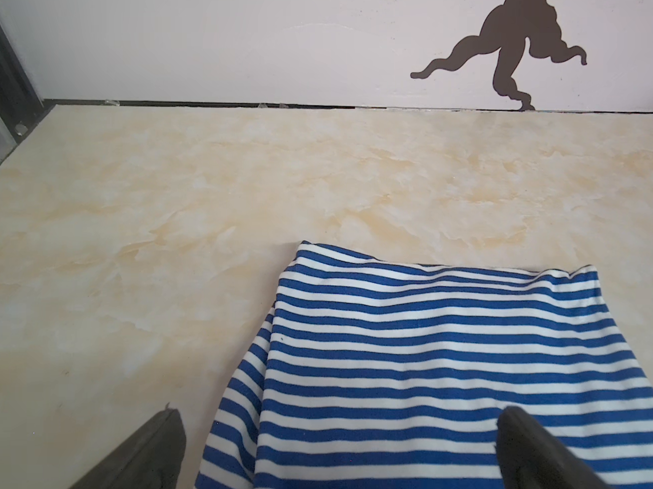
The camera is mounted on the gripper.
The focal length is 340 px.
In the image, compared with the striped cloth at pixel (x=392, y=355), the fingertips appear lower.
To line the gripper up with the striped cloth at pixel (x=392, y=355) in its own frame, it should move 0.03 m right and 0.06 m down.
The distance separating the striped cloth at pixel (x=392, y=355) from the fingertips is 0.11 m.
